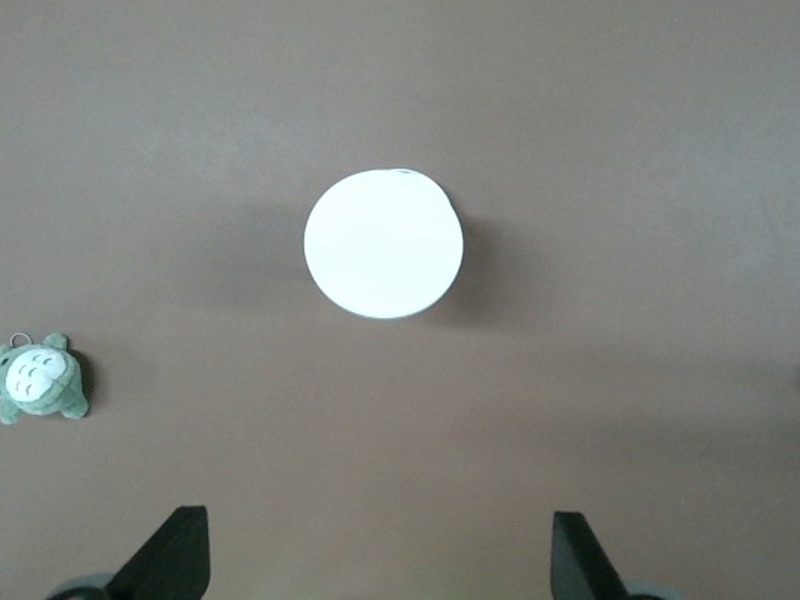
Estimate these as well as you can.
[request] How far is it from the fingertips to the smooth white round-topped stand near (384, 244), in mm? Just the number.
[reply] 284
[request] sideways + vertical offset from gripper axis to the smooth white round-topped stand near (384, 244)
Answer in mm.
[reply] left by 14 and up by 96
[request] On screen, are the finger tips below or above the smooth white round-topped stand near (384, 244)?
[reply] below
